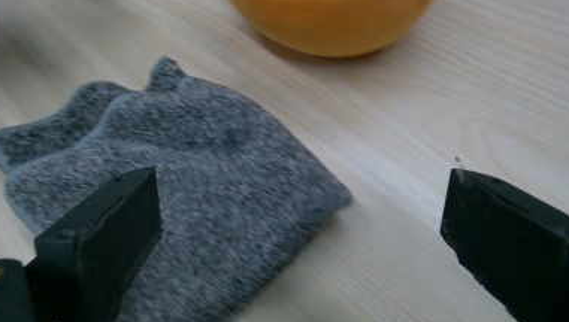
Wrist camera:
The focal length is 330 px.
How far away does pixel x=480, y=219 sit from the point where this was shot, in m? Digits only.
0.079

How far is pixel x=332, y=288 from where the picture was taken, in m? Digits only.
0.154

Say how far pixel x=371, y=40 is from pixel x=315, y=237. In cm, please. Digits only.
11.6

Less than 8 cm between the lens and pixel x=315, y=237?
no

